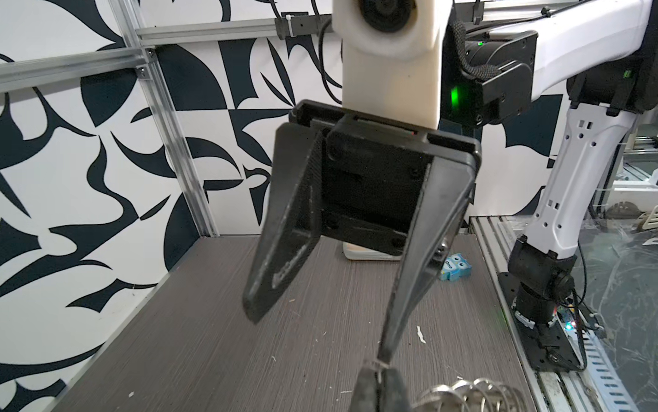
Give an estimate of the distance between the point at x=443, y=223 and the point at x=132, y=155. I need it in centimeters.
76.6
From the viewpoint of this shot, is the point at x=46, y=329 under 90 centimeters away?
yes
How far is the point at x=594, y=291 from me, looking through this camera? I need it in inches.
19.8
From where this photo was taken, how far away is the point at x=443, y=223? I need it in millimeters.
117
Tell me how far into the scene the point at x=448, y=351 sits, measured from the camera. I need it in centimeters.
46.9
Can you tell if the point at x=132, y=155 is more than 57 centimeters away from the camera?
yes
